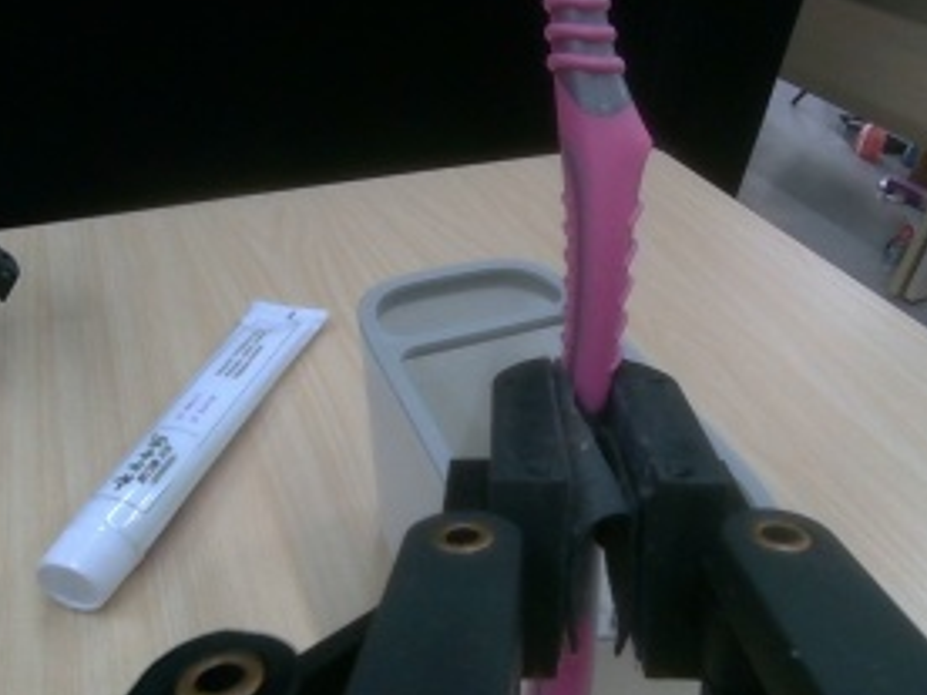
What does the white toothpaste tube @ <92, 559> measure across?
2.7 cm
